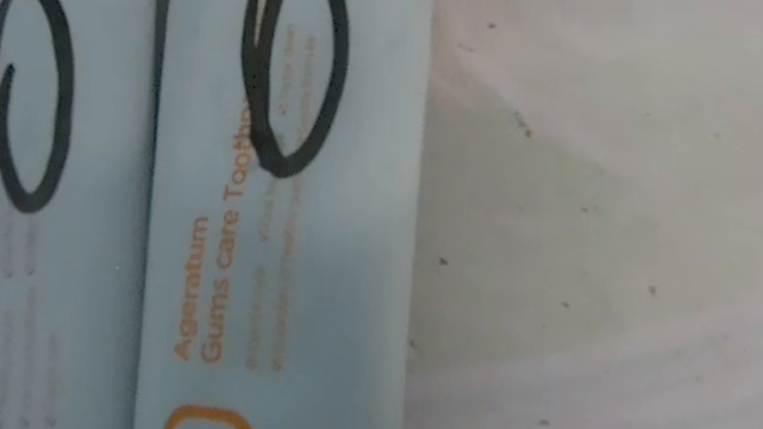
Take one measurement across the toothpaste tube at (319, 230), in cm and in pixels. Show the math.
True span ≈ 3.7 cm
Opposite edges: (150, 217), (411, 238)
Apparent span = sqrt((411 - 150)^2 + (238 - 217)^2) = 262 px
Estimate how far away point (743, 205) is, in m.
0.110
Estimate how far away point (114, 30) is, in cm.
12.2
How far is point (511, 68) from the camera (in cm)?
11.8
